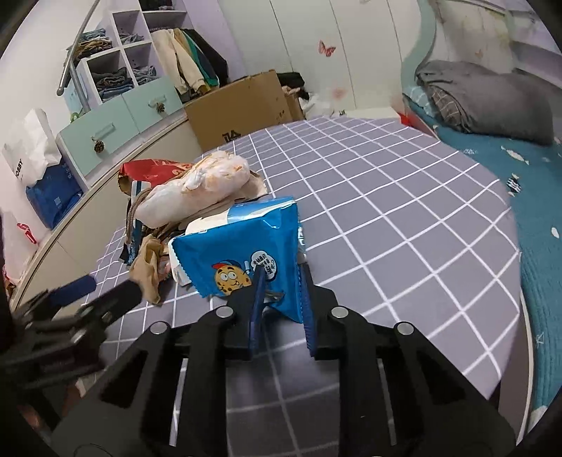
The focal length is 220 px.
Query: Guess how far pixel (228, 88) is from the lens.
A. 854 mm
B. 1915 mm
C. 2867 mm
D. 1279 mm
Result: A
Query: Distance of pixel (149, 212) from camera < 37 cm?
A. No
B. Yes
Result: B
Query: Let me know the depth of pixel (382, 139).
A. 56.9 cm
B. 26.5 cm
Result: B
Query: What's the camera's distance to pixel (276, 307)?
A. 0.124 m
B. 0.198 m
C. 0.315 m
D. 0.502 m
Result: A
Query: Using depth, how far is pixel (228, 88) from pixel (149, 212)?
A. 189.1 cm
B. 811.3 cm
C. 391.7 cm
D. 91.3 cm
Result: D
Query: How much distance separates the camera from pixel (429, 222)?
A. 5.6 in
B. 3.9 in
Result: A
